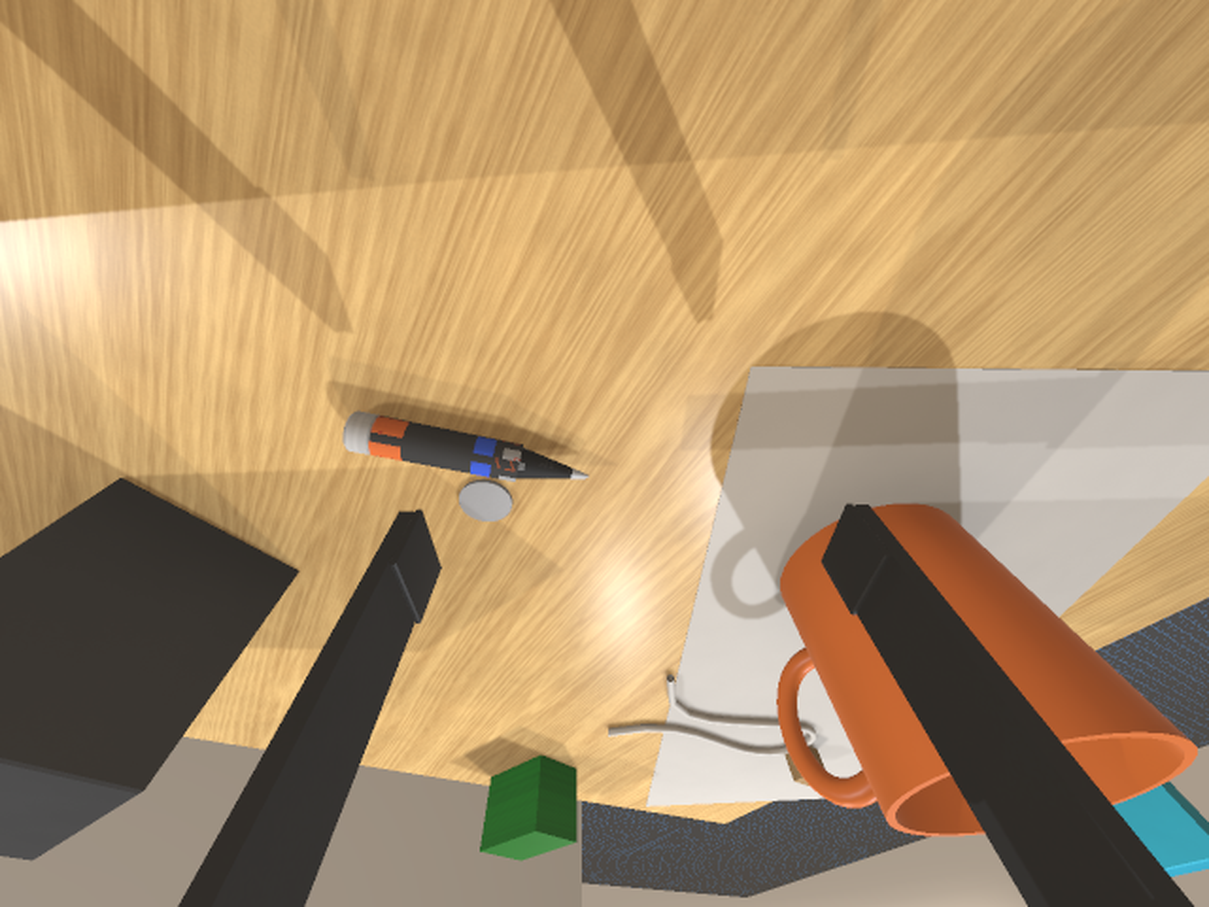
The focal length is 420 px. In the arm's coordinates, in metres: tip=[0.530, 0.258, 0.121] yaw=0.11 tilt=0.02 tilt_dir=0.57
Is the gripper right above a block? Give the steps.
Block: pixel (531, 809)
Where the gripper would land: (619, 430)
Offset right in the picture ≈ -0.060 m
Offset up in the picture ≈ -0.293 m
Picture right, in the arm's axes = (cos(yaw), sin(yaw)) = (cos(0.11), sin(0.11)) = (0.994, 0.110)
Picture up, in the arm's axes = (-sin(yaw), cos(yaw)) = (-0.110, 0.994)
Move = offset right · picture right + offset up · picture up = -0.060 · (0.994, 0.110) + (-0.293) · (-0.110, 0.994) = (-0.027, -0.298) m
Goal = tip + move = (0.530, 0.258) + (-0.027, -0.298) = (0.503, -0.040) m
Length of the move = √((-0.027)² + (-0.298)²) = 0.299 m
Lined up (within 0.02 m)? 0.299 ≥ 0.02, so no
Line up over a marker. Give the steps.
Marker: pixel (448, 448)
Where the gripper would land: (619, 430)
Offset right in the picture ≈ -0.061 m
Offset up in the picture ≈ 0.002 m
Picture right, in the arm's axes = (cos(yaw), sin(yaw)) = (cos(0.11), sin(0.11)) = (0.994, 0.110)
Picture up, in the arm's axes = (-sin(yaw), cos(yaw)) = (-0.110, 0.994)
Move = offset right · picture right + offset up · picture up = -0.061 · (0.994, 0.110) + 0.002 · (-0.110, 0.994) = (-0.061, -0.005) m
Goal = tip + move = (0.530, 0.258) + (-0.061, -0.005) = (0.469, 0.253) m
Length of the move = √((-0.061)² + (-0.005)²) = 0.061 m
Lined up before moving (within 0.02 m)? 0.061 ≥ 0.02, so no
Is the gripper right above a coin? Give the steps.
Coin: pixel (486, 499)
Where the gripper would land: (619, 430)
Offset right in the picture ≈ -0.055 m
Offset up in the picture ≈ -0.031 m
Picture right, in the arm's axes = (cos(yaw), sin(yaw)) = (cos(0.11), sin(0.11)) = (0.994, 0.110)
Picture up, in the arm's axes = (-sin(yaw), cos(yaw)) = (-0.110, 0.994)
Move = offset right · picture right + offset up · picture up = -0.055 · (0.994, 0.110) + (-0.031) · (-0.110, 0.994) = (-0.051, -0.037) m
Goal = tip + move = (0.530, 0.258) + (-0.051, -0.037) = (0.479, 0.221) m
Length of the move = √((-0.051)² + (-0.037)²) = 0.063 m
Lined up (within 0.02 m)? 0.063 ≥ 0.02, so no
